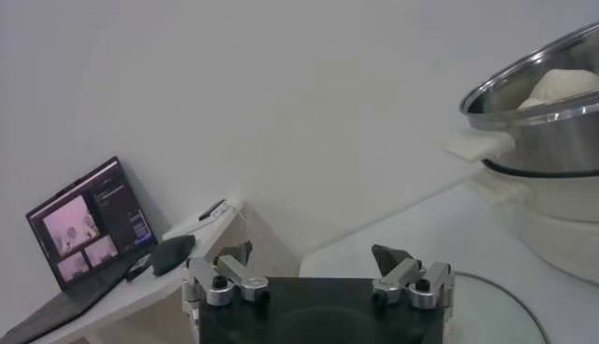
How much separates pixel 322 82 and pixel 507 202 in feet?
1.44

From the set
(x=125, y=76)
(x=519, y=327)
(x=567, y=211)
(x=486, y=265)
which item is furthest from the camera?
(x=125, y=76)

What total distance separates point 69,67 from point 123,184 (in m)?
0.30

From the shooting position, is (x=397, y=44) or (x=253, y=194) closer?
(x=397, y=44)

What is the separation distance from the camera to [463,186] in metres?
0.65

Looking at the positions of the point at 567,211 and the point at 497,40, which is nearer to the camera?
the point at 567,211

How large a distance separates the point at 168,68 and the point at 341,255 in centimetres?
57.5

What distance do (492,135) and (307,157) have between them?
43.5 cm

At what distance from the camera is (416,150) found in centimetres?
67.9

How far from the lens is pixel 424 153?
0.68m

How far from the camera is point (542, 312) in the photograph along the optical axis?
0.34 meters

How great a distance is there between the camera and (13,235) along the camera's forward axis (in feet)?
2.91

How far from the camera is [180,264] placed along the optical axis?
1.679ft

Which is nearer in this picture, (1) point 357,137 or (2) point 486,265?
(2) point 486,265

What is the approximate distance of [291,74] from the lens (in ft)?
2.20

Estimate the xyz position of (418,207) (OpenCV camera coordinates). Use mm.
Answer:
(259, 76, 674)

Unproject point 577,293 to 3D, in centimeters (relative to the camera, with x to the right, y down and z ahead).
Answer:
(30.6, 13.2, 33.8)

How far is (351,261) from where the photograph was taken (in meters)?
0.63

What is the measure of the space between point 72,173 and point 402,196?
2.789 ft

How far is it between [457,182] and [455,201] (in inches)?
3.11

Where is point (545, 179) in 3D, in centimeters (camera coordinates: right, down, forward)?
(24.0, 0.7, 29.9)

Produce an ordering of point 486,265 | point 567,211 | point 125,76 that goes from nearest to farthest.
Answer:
point 567,211, point 486,265, point 125,76

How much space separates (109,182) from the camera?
78.5 centimetres
